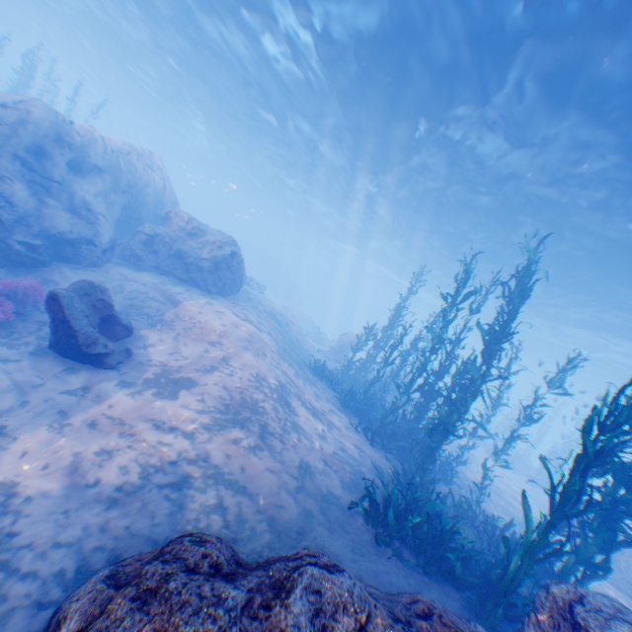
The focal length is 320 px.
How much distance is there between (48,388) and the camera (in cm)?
613

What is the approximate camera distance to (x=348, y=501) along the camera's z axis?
626 centimetres

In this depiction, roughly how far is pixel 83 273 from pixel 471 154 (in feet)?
55.1

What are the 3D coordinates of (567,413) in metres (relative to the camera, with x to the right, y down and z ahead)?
(57.81, 22.37, 72.69)

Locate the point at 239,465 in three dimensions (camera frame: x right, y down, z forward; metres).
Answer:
(-1.41, 2.75, 5.81)

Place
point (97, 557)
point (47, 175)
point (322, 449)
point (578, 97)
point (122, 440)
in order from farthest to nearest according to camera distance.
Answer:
point (47, 175)
point (578, 97)
point (322, 449)
point (122, 440)
point (97, 557)

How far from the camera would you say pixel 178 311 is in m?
10.6

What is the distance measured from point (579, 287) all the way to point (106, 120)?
81289 mm

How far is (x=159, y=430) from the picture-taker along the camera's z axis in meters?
5.98

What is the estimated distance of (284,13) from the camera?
13305 mm

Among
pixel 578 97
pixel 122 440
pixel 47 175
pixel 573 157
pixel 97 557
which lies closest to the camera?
pixel 97 557

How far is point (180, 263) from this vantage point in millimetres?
13789

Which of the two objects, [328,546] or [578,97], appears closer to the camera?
[328,546]

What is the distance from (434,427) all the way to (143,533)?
6927 mm

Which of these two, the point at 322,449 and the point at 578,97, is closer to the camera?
the point at 322,449

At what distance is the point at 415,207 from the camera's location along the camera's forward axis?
22.7m

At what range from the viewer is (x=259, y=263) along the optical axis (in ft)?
168

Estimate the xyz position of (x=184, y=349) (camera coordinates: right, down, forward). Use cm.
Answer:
(-371, 93, 890)

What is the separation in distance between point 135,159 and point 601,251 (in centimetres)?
2419

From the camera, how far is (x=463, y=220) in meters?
20.5

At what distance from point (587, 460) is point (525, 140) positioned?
1259 centimetres

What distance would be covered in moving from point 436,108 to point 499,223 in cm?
837

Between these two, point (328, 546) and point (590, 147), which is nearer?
point (328, 546)
